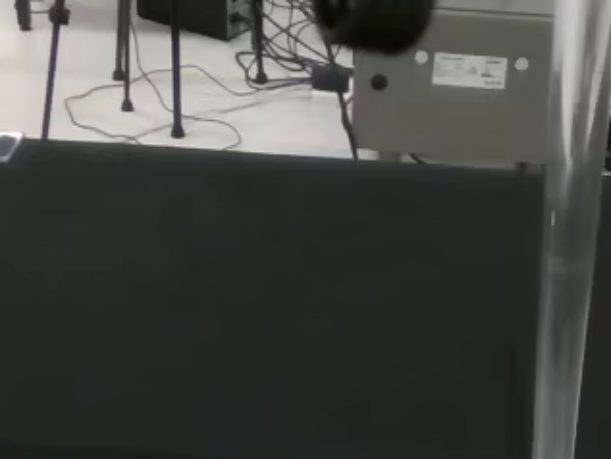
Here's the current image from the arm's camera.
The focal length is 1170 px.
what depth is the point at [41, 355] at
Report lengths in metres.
0.629
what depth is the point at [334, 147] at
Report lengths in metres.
2.585
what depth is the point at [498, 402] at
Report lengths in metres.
0.606
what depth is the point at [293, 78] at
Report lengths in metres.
2.928
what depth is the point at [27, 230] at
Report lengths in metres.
0.746
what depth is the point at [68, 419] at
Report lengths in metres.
0.582
